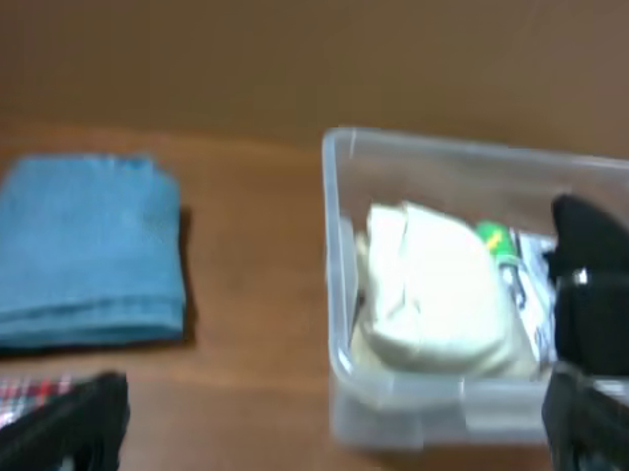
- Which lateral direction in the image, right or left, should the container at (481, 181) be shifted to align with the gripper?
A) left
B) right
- A)
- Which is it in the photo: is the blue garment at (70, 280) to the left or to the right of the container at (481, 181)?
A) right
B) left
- B)
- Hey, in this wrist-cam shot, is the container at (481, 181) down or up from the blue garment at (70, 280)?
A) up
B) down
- A)
